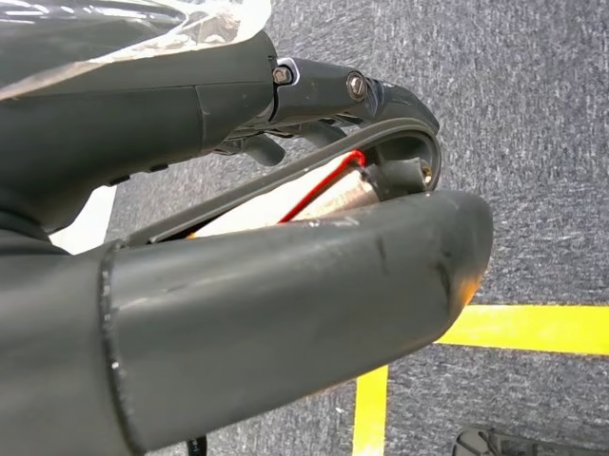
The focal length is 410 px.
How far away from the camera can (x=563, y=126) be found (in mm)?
526

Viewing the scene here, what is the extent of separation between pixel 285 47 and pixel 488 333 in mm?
733

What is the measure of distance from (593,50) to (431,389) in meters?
0.51

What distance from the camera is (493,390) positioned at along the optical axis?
0.51m

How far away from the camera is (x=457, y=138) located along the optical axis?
24.43 inches

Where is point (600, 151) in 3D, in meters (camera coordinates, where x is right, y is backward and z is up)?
(0.373, -0.492, 0.096)

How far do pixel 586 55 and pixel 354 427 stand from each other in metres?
0.62

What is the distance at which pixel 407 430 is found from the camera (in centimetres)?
56.7

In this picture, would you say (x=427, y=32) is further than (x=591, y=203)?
Yes

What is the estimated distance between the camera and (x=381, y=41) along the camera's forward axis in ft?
2.49

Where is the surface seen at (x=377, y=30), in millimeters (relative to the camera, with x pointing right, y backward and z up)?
(139, -769, 376)

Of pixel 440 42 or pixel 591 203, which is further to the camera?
pixel 440 42

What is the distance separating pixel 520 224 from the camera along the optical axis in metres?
0.54

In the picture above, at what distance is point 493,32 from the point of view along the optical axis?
61.7 cm

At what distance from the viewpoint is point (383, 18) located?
2.511ft

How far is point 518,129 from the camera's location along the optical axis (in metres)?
0.56

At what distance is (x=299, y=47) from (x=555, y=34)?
51.5 cm

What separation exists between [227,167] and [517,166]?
2.114 feet

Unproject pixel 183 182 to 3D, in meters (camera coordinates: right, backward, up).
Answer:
(-0.316, -1.093, 0.119)

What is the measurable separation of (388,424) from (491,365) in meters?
0.17
